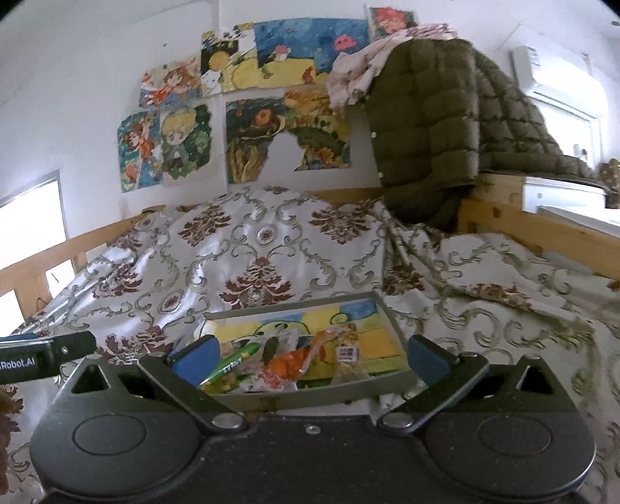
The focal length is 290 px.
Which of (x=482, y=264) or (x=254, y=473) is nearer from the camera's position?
(x=254, y=473)

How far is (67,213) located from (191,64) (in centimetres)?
104.2

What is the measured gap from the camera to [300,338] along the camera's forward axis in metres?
0.475

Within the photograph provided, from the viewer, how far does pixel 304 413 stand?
32.2 cm

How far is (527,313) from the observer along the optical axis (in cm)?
31.7

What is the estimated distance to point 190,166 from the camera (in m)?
1.149

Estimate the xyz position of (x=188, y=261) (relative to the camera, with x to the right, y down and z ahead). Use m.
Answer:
(-0.318, -0.017, 0.691)

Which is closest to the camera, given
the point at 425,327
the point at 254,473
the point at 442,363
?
the point at 254,473

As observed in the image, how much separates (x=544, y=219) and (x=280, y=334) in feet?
1.722

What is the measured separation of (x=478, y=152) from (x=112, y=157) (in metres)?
1.520

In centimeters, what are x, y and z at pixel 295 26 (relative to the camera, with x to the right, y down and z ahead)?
(-8.3, -108.6, 97.0)

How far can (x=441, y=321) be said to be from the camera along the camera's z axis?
427mm

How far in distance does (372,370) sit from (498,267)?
0.966 ft

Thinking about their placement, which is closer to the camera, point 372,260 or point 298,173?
point 372,260

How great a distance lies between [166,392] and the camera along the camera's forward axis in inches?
2.48

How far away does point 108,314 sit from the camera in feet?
1.626

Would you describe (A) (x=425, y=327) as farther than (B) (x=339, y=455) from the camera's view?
Yes

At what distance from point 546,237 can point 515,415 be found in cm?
51.4

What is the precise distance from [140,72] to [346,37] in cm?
99.4

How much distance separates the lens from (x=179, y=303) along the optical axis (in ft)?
1.942

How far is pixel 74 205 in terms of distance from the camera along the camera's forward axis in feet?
3.782

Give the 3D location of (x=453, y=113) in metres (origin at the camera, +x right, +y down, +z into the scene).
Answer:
(0.361, -0.398, 0.607)

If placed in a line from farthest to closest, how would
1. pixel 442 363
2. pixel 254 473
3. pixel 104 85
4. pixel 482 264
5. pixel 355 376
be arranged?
pixel 104 85, pixel 482 264, pixel 355 376, pixel 442 363, pixel 254 473
